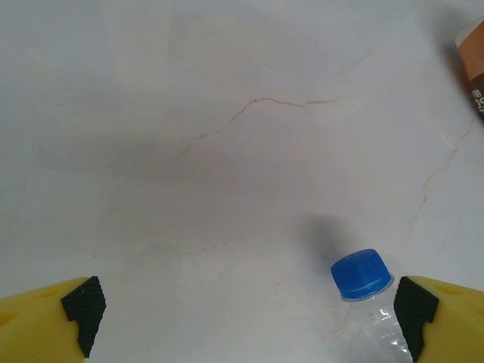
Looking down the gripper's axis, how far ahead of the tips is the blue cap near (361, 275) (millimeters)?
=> 54 mm
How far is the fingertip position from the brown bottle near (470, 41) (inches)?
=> 11.7 in
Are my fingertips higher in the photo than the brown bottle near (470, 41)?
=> no
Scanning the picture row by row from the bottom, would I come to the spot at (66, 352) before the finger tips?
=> yes
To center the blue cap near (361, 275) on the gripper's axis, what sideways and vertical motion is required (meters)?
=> right 0.063 m; down 0.044 m
